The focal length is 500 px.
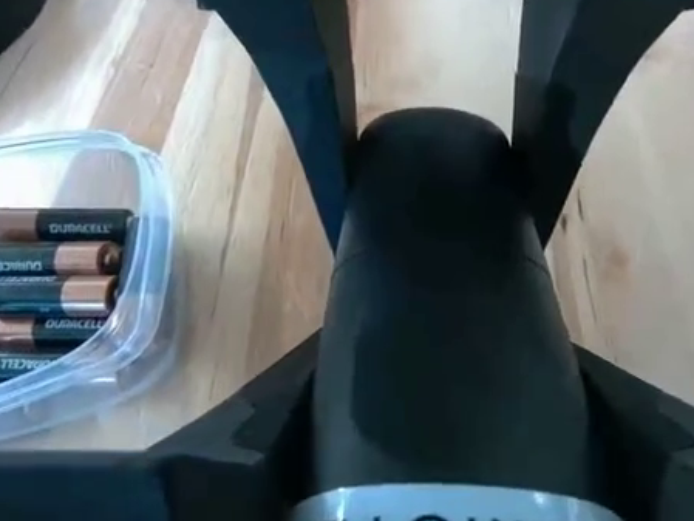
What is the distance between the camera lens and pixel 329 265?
0.628 feet

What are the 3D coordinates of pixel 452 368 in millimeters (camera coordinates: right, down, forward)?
(14, 14, 65)

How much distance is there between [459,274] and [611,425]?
3.0 cm

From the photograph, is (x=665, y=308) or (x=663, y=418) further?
(x=665, y=308)

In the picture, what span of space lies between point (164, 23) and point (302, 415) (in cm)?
29.0

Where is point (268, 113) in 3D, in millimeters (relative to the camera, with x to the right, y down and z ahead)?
(-37, -70, 241)

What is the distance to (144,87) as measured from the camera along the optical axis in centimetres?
26.5

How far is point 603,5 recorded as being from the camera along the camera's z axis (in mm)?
84

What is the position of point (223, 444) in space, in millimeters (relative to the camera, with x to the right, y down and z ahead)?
(-14, 22, 60)

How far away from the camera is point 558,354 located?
0.072m

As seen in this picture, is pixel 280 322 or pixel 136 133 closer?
pixel 280 322

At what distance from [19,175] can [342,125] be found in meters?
0.202

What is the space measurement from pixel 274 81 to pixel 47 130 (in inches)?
8.08

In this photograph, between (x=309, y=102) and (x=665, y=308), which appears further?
(x=665, y=308)

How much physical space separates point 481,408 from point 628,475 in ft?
0.076

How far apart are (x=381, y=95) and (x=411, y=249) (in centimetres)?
17.3

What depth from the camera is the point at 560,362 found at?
0.233ft

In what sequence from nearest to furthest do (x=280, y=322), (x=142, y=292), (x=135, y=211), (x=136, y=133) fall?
(x=142, y=292), (x=280, y=322), (x=135, y=211), (x=136, y=133)

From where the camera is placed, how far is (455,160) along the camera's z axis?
10.1 centimetres

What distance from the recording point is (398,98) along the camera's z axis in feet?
0.768

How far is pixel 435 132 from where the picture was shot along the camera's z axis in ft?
0.361

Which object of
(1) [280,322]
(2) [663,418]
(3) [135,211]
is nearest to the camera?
(2) [663,418]

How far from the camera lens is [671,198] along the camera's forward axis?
184 millimetres
